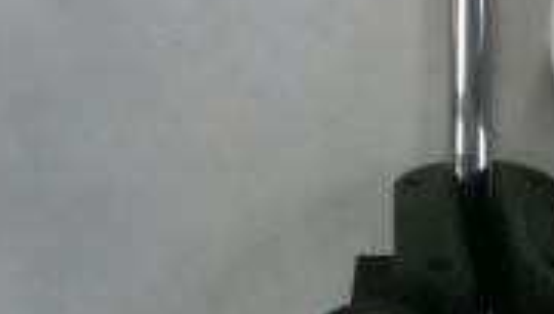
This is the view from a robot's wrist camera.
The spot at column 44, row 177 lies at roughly 12 centimetres from the camera.
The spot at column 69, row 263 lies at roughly 12 centimetres from the camera.
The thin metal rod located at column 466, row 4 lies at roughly 11 centimetres from the camera.
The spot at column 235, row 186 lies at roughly 12 centimetres from the camera.
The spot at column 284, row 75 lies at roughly 11 centimetres from the camera.
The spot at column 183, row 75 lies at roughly 12 centimetres from the camera.
